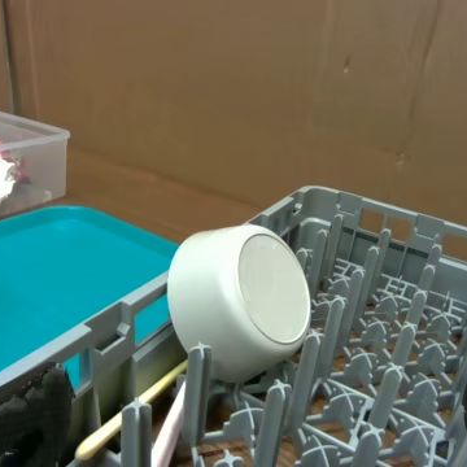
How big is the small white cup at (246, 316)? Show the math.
Actual span: about 10.1 cm
Edge pixels: (204, 232), (271, 365)
Span in the image = sqrt((271 - 204)^2 + (365 - 232)^2) = 149 px
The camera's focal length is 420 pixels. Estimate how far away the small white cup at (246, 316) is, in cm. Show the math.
Depth = focal length * actual span / span in the image = 420 * 10.1 / 149 = 28.5 cm
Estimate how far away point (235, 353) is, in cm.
27.3
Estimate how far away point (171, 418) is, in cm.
26.3
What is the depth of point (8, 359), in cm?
32.9
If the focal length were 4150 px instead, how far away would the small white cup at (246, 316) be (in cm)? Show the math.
Depth = focal length * actual span / span in the image = 4150 * 10.1 / 149 = 281.3 cm
